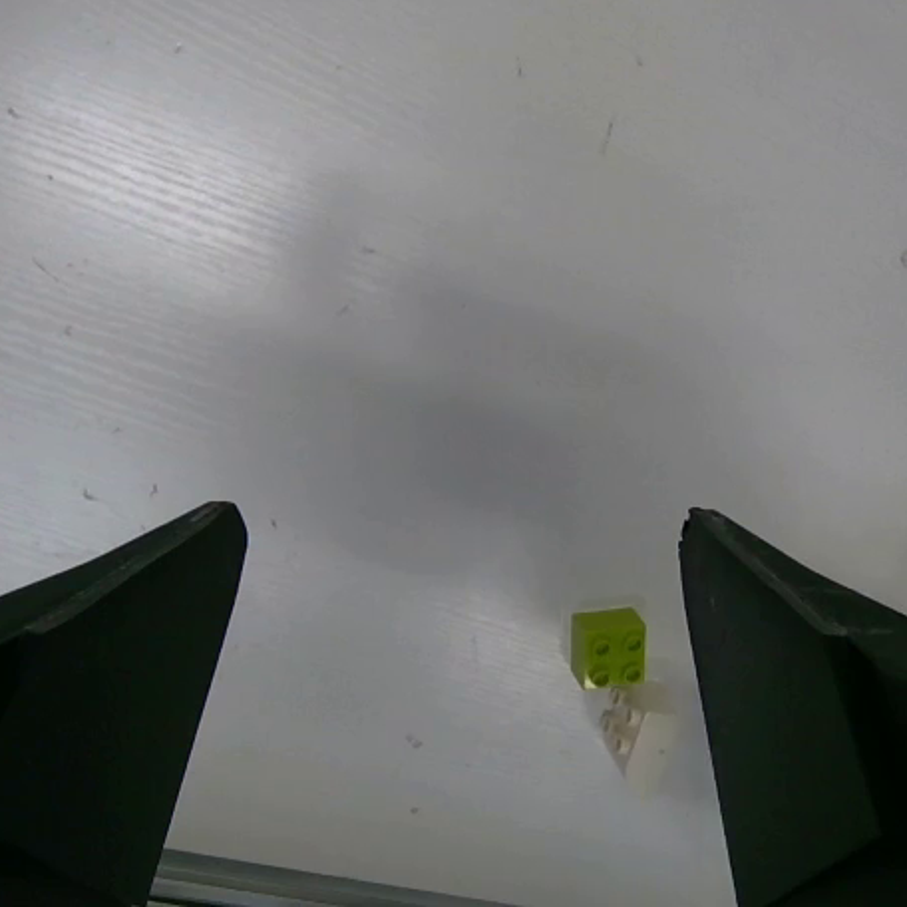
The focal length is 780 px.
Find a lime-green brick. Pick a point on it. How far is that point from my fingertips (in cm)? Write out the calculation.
Where the fingertips would meet: pixel (449, 524), depth ≈ 14.9 cm
Lime-green brick: pixel (607, 639), depth ≈ 36.7 cm
Forward = object depth - fingertip depth = 36.7 - 14.9 = 21.8 cm
Right of the fingertips ≈ 6.5 cm
Down from the fingertips ≈ 7.9 cm
Total distance = sqrt(forward^2 + right^2 + down^2) = sqrt(21.8^2 + 6.5^2 + 7.9^2) = 24.1 cm
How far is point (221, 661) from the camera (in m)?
0.352
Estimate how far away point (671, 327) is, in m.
0.359
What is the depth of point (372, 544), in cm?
35.4
